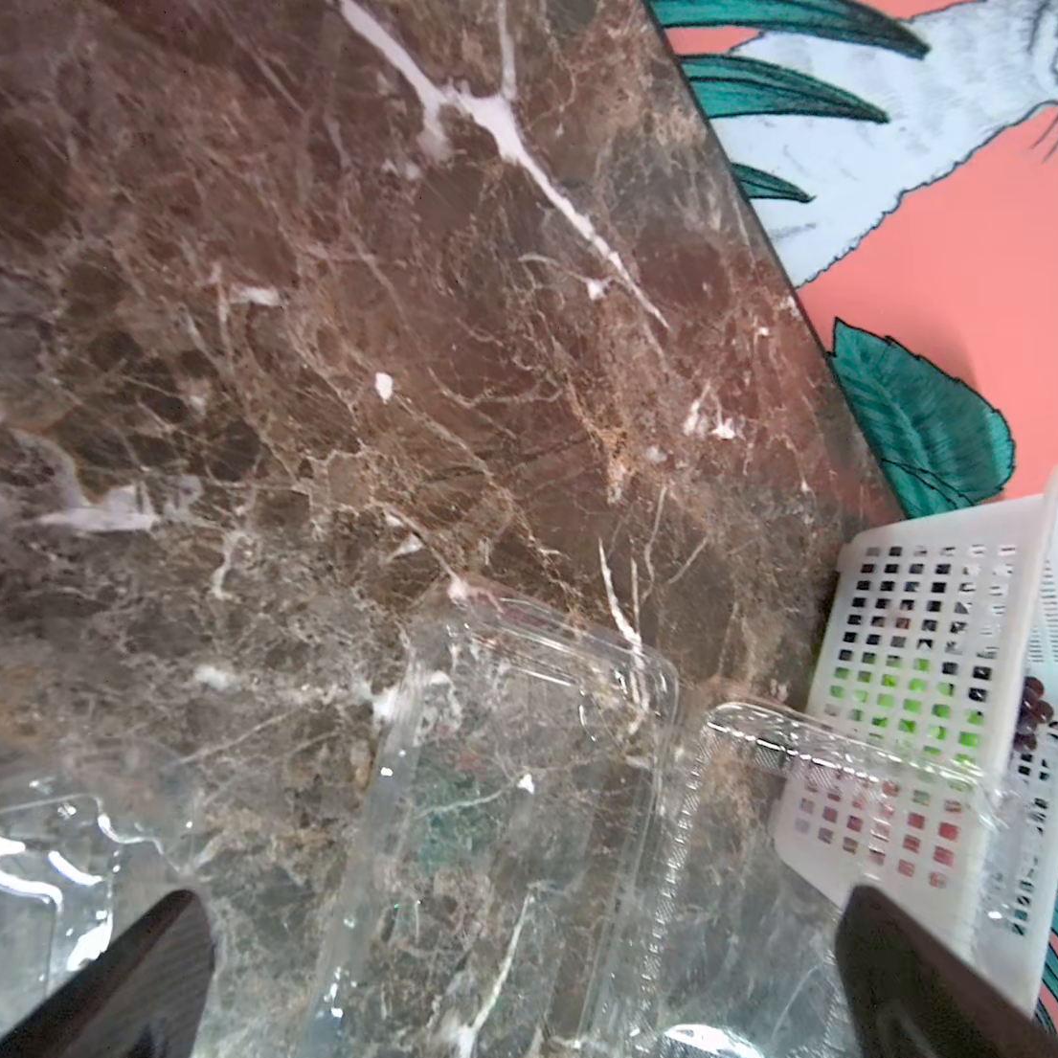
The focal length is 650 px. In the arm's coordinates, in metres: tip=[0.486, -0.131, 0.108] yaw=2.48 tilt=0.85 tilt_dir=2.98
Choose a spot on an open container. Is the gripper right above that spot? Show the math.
Open container: pixel (507, 796)
Going straight down, the gripper lands at: (254, 749)
Offset right in the picture ≈ 0.086 m
Offset up in the picture ≈ -0.040 m
Picture right, in the arm's axes = (cos(yaw), sin(yaw)) = (cos(2.48), sin(2.48)) = (-0.789, 0.614)
Picture up, in the arm's axes = (-sin(yaw), cos(yaw)) = (-0.614, -0.789)
Move = offset right · picture right + offset up · picture up = 0.086 · (-0.789, 0.614) + (-0.040) · (-0.614, -0.789) = (-0.043, 0.084) m
New position = tip + move = (0.486, -0.131) + (-0.043, 0.084) = (0.443, -0.047) m
Distance to move = √((-0.043)² + 0.084²) = 0.094 m
Lined up (within 0.02 m)? 0.094 ≥ 0.02, so no
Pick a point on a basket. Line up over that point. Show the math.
Basket: pixel (937, 696)
Going straight down, the gripper lands at: (254, 749)
Offset right in the picture ≈ 0.308 m
Offset up in the picture ≈ -0.039 m (as if seen from straight overhead; perspective puts the point's pixel above the landing spot)
Picture right, in the arm's axes = (cos(yaw), sin(yaw)) = (cos(2.48), sin(2.48)) = (-0.789, 0.614)
Picture up, in the arm's axes = (-sin(yaw), cos(yaw)) = (-0.614, -0.789)
Move = offset right · picture right + offset up · picture up = 0.308 · (-0.789, 0.614) + (-0.039) · (-0.614, -0.789) = (-0.219, 0.220) m
New position = tip + move = (0.486, -0.131) + (-0.219, 0.220) = (0.267, 0.089) m
Distance to move = √((-0.219)² + 0.220²) = 0.310 m
Lined up already (within 0.02 m)? 0.310 ≥ 0.02, so no
